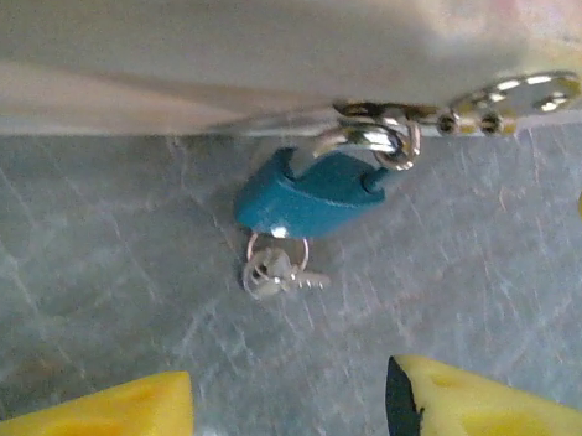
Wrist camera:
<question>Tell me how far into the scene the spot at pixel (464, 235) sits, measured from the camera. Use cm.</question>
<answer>18.7 cm.</answer>
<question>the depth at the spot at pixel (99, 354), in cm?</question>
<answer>10.6 cm.</answer>
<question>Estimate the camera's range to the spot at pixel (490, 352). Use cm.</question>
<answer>19.8 cm.</answer>
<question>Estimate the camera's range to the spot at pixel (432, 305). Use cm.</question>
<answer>17.5 cm.</answer>
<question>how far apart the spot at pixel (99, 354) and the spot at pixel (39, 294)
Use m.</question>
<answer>0.019 m.</answer>
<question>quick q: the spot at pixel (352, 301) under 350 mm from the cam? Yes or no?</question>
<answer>Yes.</answer>
